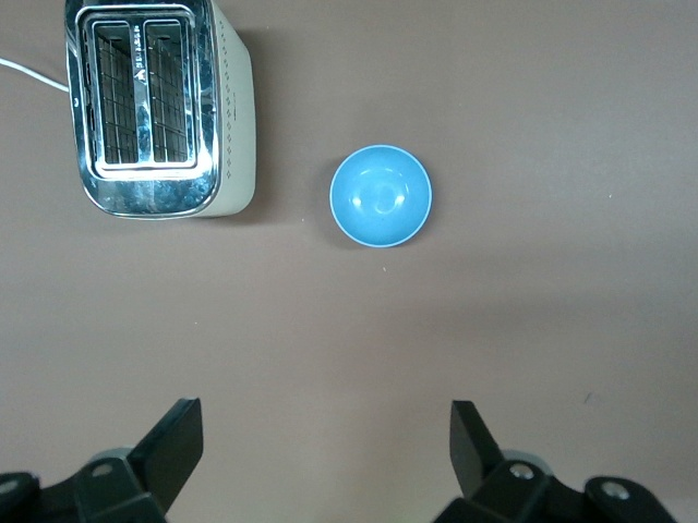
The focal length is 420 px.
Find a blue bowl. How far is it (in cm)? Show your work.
Pixel: (382, 187)
Edges: (329, 196), (431, 196)
Apparent size = 431 - 329 = 102 px
True size ~ 13.8 cm
Distance from the camera = focal length * true size / apparent size = 420 * 13.8 / 102 = 56.8 cm
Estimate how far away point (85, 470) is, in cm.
10.6
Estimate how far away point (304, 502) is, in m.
0.678
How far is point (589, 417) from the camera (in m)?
0.652
